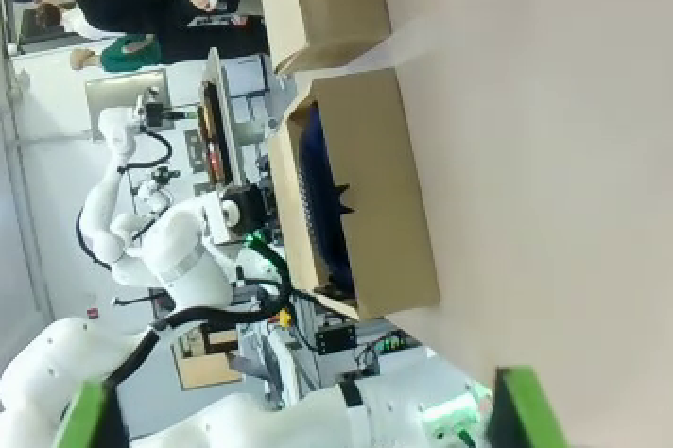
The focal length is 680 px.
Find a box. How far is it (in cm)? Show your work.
Location: (367, 137)
Edges: (326, 78), (370, 316)
Apparent span = √((370 - 326)² + (316 - 78)²) = 242 px
True span ≈ 23.4 cm
Depth = focal length × true span / apparent span = 680 × 23.4 / 242 = 65.8 cm
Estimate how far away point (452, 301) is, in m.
0.627
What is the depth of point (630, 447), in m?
0.366
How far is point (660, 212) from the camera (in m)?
0.314
